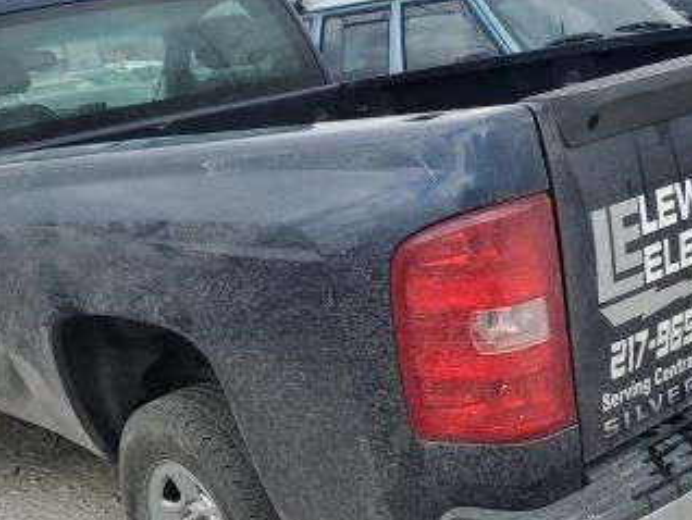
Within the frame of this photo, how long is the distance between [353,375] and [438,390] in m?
0.20

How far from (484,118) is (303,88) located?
2690 millimetres

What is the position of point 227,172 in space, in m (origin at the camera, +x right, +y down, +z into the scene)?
(-0.26, -0.19, 2.55)

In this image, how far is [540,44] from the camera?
7530mm

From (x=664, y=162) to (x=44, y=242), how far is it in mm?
1680

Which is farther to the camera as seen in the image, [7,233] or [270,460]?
[7,233]

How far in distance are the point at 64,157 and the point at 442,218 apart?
1.43 m

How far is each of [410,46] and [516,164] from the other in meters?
5.85

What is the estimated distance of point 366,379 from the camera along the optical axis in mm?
2263

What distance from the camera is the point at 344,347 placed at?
89.6 inches

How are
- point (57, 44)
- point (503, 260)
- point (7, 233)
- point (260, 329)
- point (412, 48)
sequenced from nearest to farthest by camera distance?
point (503, 260), point (260, 329), point (7, 233), point (57, 44), point (412, 48)

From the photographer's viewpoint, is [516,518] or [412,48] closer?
[516,518]

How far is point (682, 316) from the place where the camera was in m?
2.33

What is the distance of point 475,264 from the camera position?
2082 mm

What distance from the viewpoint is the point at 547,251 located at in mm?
2095

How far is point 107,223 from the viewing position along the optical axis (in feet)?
9.41

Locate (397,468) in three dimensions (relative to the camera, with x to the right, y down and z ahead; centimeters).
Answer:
(10, 42, 228)

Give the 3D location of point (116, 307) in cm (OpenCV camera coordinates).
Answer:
(-57, 12, 289)

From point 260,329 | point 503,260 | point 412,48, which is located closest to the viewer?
point 503,260

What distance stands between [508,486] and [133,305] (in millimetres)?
1097

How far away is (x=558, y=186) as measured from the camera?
211 cm

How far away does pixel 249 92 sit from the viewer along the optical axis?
4.59 m
